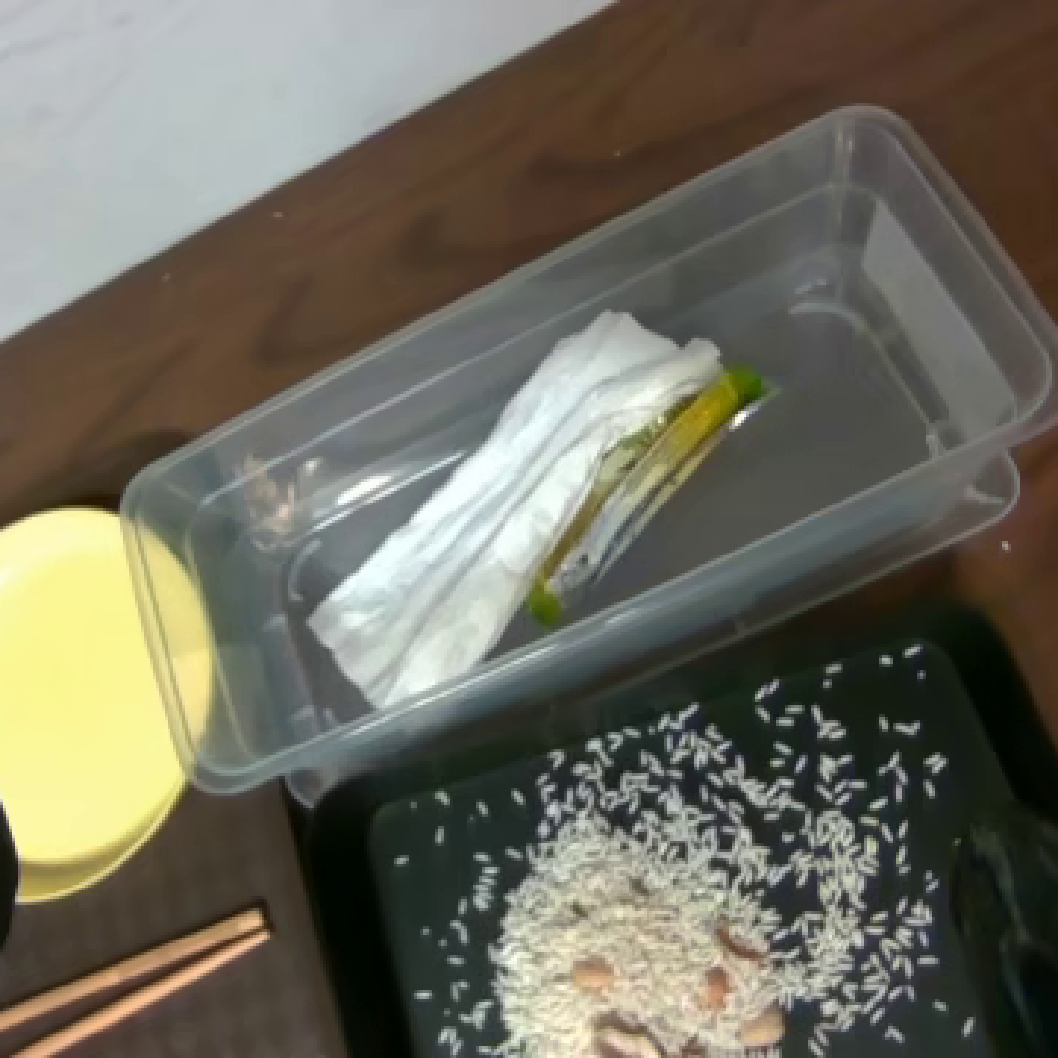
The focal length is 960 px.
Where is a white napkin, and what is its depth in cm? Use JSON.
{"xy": [409, 618], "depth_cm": 40.9}
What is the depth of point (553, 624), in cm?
39.9
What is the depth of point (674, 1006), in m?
0.355
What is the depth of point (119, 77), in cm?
43.7
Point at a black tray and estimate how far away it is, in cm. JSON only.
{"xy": [383, 900], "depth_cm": 39.9}
